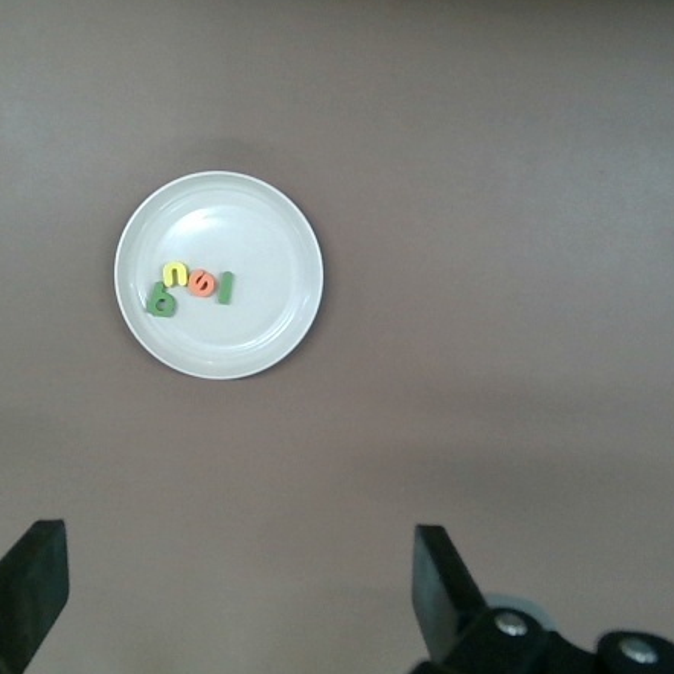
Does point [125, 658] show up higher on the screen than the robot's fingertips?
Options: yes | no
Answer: no
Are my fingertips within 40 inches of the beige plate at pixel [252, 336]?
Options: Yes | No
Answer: Yes
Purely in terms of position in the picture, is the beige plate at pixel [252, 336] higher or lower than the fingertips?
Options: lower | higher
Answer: higher
